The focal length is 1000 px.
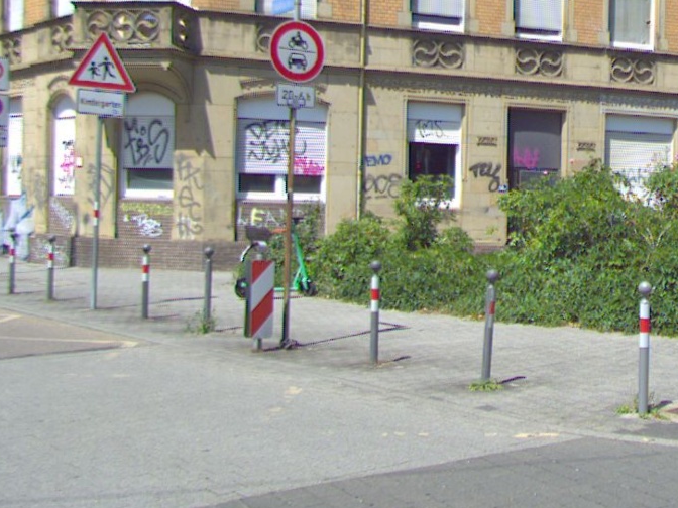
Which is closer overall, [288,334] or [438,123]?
[288,334]

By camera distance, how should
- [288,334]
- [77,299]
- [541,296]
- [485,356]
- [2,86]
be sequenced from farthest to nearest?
[2,86]
[77,299]
[541,296]
[288,334]
[485,356]

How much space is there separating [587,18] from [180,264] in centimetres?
999

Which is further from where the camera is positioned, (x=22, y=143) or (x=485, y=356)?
(x=22, y=143)

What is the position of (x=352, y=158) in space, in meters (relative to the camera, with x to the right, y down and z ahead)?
(0.33, -1.87, 20.83)

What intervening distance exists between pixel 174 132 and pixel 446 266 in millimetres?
8095

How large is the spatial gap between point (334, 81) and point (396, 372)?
1276 cm

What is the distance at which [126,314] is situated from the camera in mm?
13415

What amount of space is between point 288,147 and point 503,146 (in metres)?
4.55

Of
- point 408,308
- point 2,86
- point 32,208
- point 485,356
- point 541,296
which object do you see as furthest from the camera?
point 32,208

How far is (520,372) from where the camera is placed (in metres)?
8.59

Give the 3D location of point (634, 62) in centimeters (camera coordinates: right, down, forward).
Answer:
(666, -419, 2192)

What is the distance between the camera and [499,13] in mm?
21292

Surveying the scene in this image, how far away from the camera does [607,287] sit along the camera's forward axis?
38.0ft

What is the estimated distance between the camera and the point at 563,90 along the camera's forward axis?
21630 millimetres

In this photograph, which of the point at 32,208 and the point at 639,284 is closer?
the point at 639,284

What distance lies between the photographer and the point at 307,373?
8826mm

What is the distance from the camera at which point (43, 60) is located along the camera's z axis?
73.7 ft

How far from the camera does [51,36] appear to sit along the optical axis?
73.9 feet

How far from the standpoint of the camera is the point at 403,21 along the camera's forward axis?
826 inches

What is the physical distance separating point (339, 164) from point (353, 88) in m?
1.53

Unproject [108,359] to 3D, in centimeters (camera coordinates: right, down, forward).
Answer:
(-203, 91, 989)

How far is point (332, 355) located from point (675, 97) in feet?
49.5
